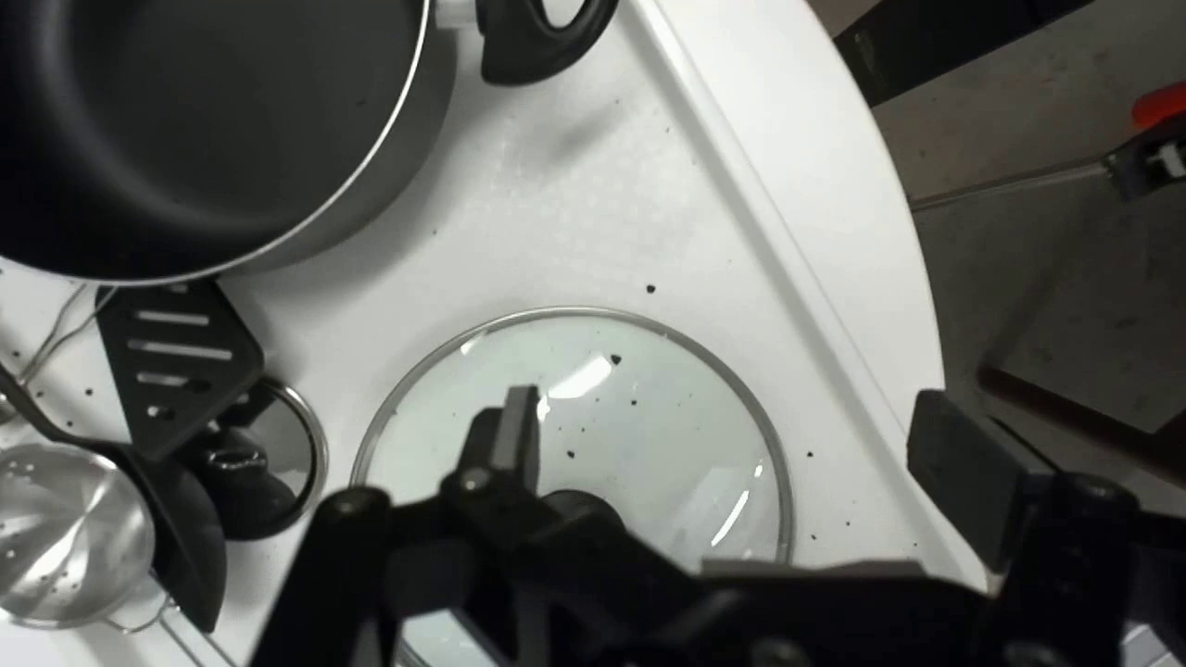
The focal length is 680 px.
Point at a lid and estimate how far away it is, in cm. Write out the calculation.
Pixel: (656, 432)
Opposite edges: (401, 383), (787, 472)
Size in pixels = √((787 − 401)² + (472 − 383)²) = 396 px
True size ≈ 22.7 cm
Depth = focal length × true size ÷ size in pixels = 680 × 22.7 ÷ 396 = 39.0 cm
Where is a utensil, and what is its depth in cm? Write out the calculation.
Pixel: (76, 517)
Opposite edges: (77, 446), (77, 625)
Size in pixels = 625 − 446 = 179 px
True size ≈ 9.8 cm
Depth = focal length × true size ÷ size in pixels = 680 × 9.8 ÷ 179 = 37.2 cm
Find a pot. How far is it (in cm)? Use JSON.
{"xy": [220, 126], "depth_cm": 37.4}
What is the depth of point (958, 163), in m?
1.175
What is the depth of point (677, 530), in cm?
39.6
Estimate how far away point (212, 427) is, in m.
0.384
